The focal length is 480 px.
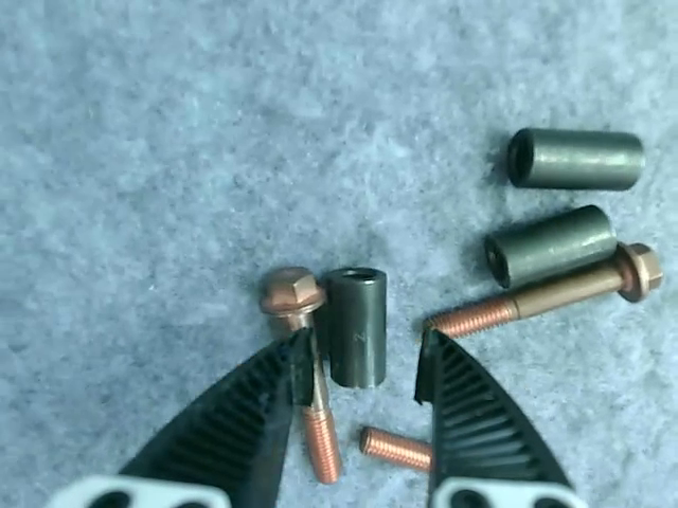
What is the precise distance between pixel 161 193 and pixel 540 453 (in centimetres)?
11.8

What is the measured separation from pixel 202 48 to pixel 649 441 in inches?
8.06

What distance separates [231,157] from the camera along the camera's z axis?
0.141 metres

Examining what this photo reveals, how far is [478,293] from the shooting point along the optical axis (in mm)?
159

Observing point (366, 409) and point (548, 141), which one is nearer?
point (548, 141)

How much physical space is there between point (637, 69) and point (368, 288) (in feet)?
0.356

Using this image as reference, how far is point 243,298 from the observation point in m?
0.150

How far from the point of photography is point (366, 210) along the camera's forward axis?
0.489 feet

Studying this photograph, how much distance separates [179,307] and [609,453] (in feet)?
0.534

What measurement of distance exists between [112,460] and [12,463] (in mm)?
32

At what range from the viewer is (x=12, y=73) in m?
0.130

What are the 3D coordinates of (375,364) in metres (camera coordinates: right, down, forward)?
(0.007, 0.033, 0.145)

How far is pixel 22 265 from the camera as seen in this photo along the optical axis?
140mm

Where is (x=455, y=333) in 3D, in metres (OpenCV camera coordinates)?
(0.034, 0.026, 0.154)

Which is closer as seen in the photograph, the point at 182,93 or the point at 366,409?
the point at 182,93

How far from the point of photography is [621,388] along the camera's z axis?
0.566 feet

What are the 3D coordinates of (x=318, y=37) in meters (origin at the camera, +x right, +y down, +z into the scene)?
(-0.009, -0.062, 0.137)

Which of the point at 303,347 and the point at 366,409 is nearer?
the point at 303,347

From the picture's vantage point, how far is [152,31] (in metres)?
0.132

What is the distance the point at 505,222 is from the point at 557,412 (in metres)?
0.073

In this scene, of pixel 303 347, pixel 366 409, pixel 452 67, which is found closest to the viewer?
pixel 303 347

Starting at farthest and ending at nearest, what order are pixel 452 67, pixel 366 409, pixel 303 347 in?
pixel 366 409, pixel 452 67, pixel 303 347

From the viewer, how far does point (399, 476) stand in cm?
17.0
